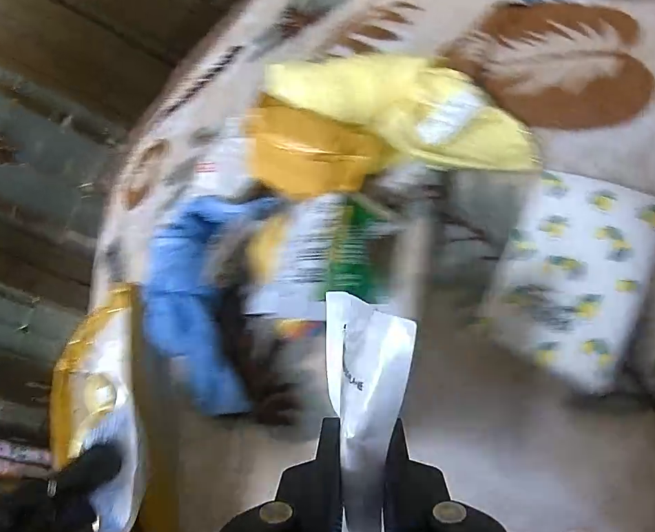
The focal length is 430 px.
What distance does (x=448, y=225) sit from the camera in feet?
0.632

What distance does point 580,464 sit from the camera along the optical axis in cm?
11.6

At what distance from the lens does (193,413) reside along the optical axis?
0.275 metres

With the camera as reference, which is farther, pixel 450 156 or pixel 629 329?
pixel 450 156

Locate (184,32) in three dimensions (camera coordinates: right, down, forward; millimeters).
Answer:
(-363, -594, 912)

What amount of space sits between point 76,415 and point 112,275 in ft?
0.600

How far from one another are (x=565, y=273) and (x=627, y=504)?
3.25 inches

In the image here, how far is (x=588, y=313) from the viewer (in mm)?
115

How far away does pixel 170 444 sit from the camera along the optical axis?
10.83 inches

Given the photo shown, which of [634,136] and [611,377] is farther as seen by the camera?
[634,136]

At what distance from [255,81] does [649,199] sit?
38.8 centimetres

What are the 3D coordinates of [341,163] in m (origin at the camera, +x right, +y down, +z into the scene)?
(0.007, -0.054, 0.218)

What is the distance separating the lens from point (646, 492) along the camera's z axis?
95mm

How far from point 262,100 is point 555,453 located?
22.6cm

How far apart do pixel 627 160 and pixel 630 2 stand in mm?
117

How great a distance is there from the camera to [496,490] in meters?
0.132

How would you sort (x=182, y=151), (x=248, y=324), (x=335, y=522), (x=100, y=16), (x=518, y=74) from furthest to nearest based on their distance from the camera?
(x=100, y=16) → (x=182, y=151) → (x=248, y=324) → (x=518, y=74) → (x=335, y=522)

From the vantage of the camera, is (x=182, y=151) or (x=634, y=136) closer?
(x=634, y=136)

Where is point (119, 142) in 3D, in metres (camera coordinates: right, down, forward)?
(-0.589, -0.363, 1.070)

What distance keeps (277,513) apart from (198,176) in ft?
1.068

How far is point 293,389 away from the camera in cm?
22.4

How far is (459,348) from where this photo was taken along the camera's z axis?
167 millimetres

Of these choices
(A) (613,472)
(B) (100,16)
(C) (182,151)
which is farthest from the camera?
(B) (100,16)
